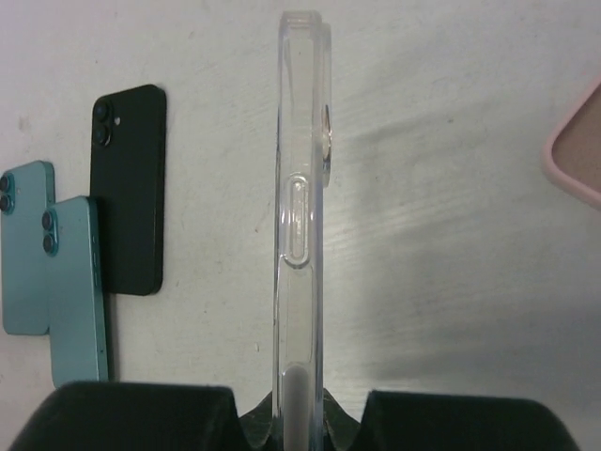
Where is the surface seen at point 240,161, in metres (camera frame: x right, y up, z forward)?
(-0.031, 0.034, 0.198)

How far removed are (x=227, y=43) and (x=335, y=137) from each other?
7.5 centimetres

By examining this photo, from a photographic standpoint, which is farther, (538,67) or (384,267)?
(384,267)

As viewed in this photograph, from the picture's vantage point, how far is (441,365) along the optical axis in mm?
173

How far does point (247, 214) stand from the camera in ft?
0.666

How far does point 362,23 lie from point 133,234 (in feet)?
0.589

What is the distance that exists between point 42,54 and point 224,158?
0.163m

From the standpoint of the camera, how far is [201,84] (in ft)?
0.651

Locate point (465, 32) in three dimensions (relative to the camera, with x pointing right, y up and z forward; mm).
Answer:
(64, 74, 141)

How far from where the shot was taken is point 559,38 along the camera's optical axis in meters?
0.129

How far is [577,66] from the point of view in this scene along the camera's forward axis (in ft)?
0.422

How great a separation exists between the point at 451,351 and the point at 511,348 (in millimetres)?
25

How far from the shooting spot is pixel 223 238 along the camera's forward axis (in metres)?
0.214

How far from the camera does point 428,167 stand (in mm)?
157

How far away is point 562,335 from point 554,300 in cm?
1.5

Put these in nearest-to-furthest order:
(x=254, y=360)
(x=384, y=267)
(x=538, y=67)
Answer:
(x=538, y=67) < (x=384, y=267) < (x=254, y=360)

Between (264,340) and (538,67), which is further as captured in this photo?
(264,340)

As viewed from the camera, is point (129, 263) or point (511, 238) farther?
point (129, 263)

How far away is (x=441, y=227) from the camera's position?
0.526 feet

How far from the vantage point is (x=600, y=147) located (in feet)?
0.424

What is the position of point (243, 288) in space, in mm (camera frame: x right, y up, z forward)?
(-32, -38, 215)

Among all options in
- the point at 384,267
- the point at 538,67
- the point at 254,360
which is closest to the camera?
the point at 538,67

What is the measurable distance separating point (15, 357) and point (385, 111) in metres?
0.411
